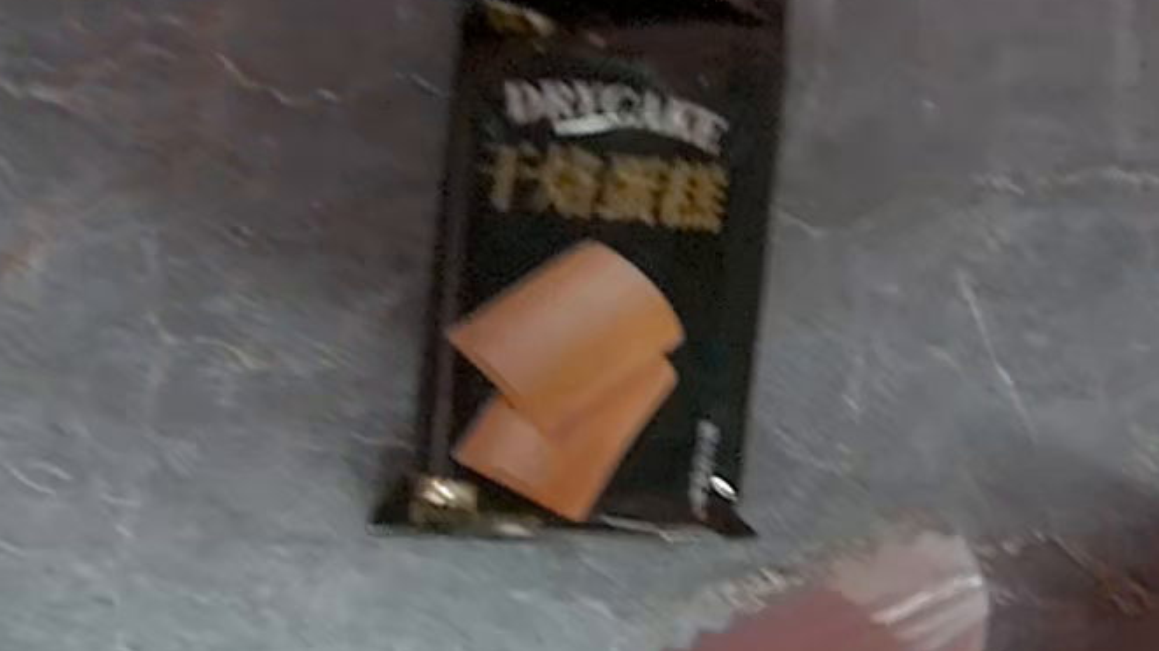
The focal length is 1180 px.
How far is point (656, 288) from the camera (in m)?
0.149
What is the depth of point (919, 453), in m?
0.178
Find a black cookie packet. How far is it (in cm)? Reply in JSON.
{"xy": [588, 358], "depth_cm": 15.0}
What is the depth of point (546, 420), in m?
0.150
